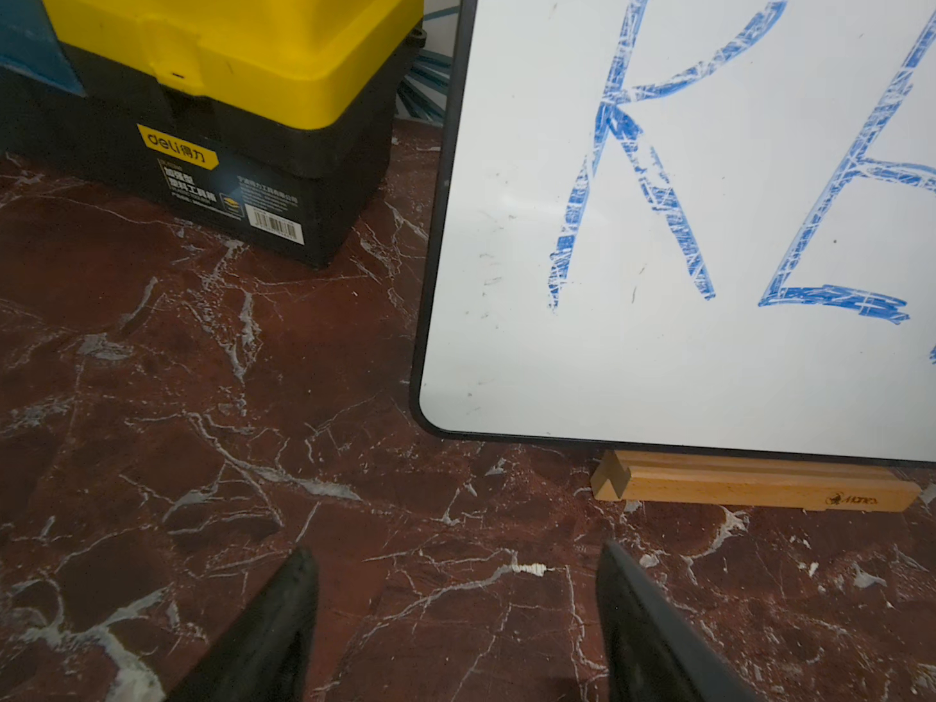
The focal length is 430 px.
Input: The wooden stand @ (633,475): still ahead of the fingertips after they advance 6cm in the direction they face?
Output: Yes.
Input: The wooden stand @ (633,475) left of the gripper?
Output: No.
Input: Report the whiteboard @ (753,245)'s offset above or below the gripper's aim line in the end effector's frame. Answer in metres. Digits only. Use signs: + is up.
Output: 0.027
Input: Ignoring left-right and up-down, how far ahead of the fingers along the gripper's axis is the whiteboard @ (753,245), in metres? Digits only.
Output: 0.127
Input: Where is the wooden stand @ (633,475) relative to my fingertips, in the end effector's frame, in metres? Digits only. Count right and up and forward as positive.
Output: 0.095, -0.087, 0.108
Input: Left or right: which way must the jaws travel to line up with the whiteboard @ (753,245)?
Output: right
